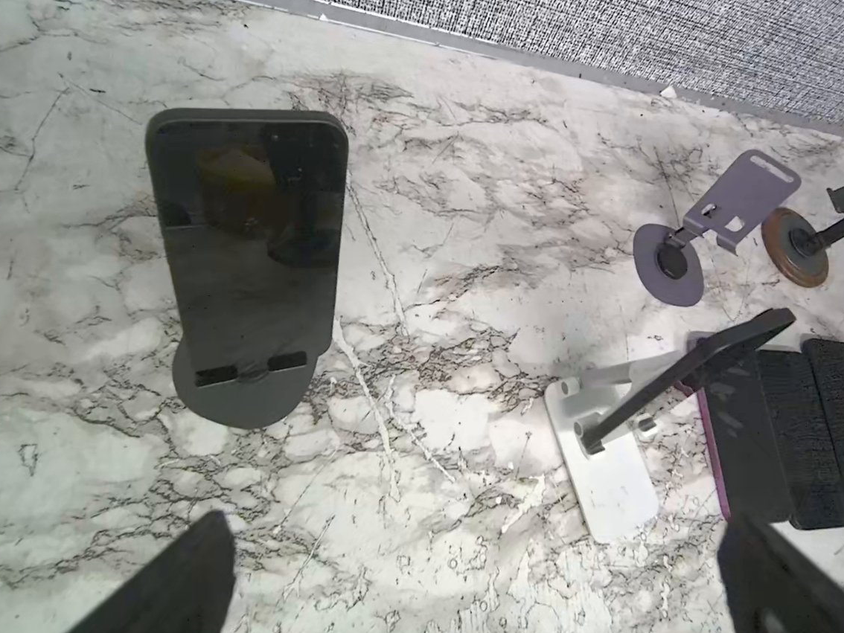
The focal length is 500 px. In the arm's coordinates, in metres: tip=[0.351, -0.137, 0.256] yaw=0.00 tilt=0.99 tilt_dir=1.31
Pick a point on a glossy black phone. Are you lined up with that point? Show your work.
Glossy black phone: at (246, 238)
Going straight down, the gripper lands at: (318, 535)
Error right in the image ≈ -0.059 m
Error up in the image ≈ 0.108 m
Image right, in the arm's axes = (cos(yaw), sin(yaw)) = (cos(0.00), sin(0.00)) = (1.000, 0.000)
Image up, in the arm's axes = (-sin(yaw), cos(yaw)) = (0.000, 1.000)
Move = error right * image right + error up * image up = -0.059 * (1.000, 0.000) + 0.108 * (0.000, 1.000) = (-0.059, 0.108) m
Goal = tip + move = (0.351, -0.137) + (-0.059, 0.108) = (0.292, -0.029) m
Distance to move = sqrt((-0.059)^2 + 0.108^2) = 0.123 m
Lined up (within 0.02 m)? 0.123 >= 0.02, so no
